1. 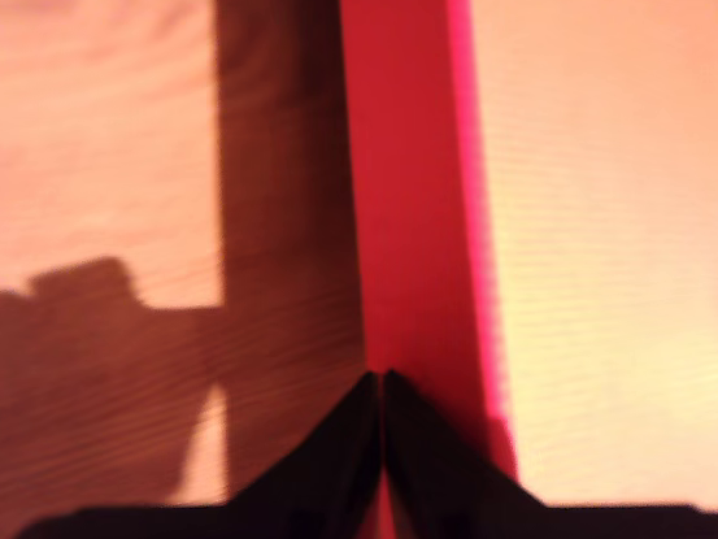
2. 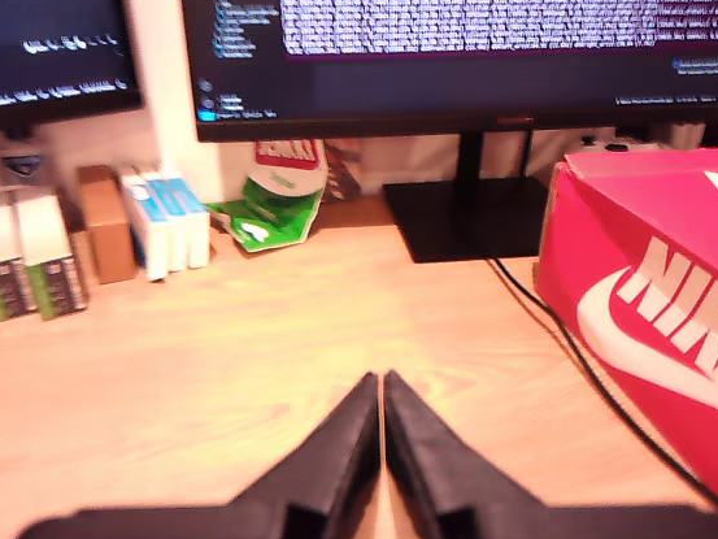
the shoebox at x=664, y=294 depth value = 34.5 centimetres.
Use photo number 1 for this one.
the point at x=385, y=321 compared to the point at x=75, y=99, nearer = The point at x=385, y=321.
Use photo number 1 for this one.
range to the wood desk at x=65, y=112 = 16.9 centimetres.
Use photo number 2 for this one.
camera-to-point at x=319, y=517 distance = 7.2 centimetres.
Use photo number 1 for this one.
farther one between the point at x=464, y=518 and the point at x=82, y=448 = The point at x=82, y=448.
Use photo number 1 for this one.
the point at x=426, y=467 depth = 8.9 centimetres.
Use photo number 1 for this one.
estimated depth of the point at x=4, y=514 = 14.7 centimetres.
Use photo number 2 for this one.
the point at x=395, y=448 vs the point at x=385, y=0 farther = The point at x=385, y=0.
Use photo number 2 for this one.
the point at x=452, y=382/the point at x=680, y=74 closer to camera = The point at x=452, y=382.
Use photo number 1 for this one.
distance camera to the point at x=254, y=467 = 20.4 centimetres.
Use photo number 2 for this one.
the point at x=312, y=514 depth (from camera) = 6.8 centimetres.
